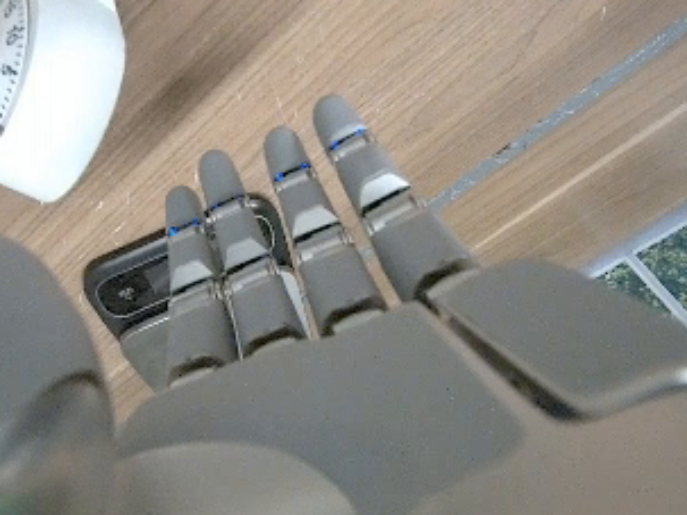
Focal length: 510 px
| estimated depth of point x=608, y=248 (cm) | 64.6 |
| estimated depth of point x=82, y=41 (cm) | 16.2 |
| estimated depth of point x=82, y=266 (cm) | 32.4 |
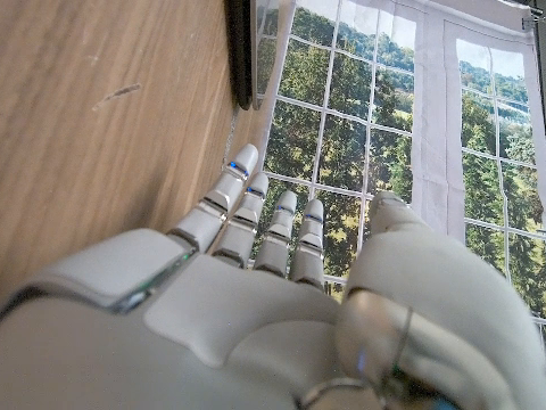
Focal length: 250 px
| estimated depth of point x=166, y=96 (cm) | 18.2 |
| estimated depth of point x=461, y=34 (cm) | 82.3 |
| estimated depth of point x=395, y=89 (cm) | 73.0 |
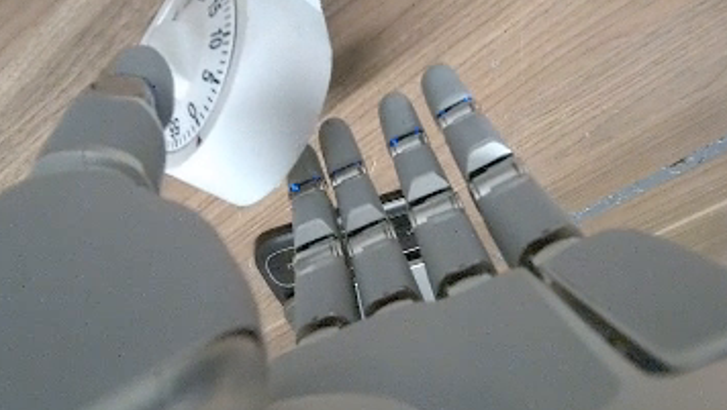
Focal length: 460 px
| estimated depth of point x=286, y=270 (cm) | 33.8 |
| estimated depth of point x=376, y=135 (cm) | 28.3 |
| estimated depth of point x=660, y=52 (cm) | 27.7 |
